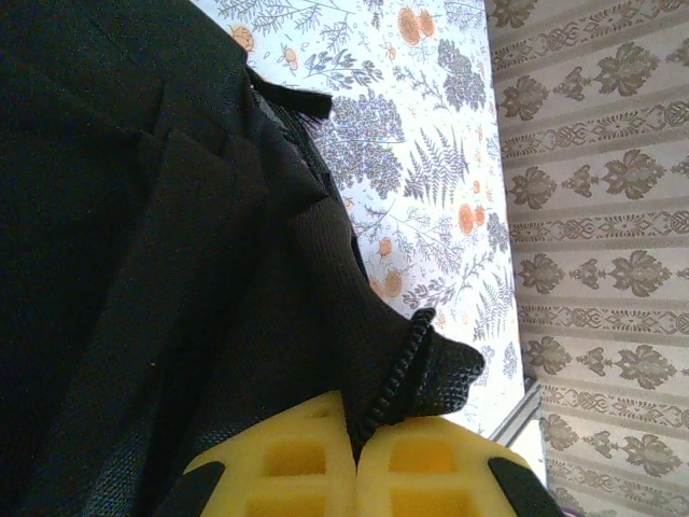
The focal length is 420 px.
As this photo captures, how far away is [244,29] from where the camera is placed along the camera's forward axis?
307mm

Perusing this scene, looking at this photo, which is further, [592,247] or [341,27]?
[592,247]

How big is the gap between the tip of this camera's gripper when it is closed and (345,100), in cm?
34.1

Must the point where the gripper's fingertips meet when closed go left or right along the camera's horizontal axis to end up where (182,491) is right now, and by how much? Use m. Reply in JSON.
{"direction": "left", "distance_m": 0.025}

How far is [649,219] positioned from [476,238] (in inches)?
9.60

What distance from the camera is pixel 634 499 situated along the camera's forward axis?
0.651 m

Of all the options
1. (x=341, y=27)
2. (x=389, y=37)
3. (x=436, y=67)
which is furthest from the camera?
(x=436, y=67)

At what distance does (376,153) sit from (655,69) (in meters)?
0.418

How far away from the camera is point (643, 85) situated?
0.552 metres

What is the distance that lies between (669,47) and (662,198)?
7.48 inches

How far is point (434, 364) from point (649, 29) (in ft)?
2.209

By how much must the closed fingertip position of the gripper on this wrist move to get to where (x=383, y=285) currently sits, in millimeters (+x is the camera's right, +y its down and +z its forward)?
(34, -8, 326)

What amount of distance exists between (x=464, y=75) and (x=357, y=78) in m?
0.228

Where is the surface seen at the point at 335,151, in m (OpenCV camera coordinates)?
(-0.011, -0.096, 0.373)

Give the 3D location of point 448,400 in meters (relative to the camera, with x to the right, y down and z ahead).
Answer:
(0.018, 0.026, 0.077)

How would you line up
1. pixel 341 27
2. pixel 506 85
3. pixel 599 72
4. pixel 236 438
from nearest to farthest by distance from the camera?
pixel 236 438, pixel 341 27, pixel 599 72, pixel 506 85

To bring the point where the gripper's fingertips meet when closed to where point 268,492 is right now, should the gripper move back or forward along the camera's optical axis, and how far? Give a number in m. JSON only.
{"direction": "back", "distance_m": 0.035}

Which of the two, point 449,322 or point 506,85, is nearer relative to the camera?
point 449,322

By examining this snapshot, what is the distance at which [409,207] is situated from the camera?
0.455 metres

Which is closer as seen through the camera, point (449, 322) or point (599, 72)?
point (449, 322)

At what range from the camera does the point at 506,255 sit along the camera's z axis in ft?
2.102

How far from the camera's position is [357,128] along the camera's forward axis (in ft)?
1.299

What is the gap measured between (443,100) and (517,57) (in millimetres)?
239

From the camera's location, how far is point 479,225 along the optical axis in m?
0.575

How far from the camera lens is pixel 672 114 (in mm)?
537

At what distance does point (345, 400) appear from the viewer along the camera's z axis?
0.077m

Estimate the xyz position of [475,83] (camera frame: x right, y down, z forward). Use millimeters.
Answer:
(176, -243, 577)
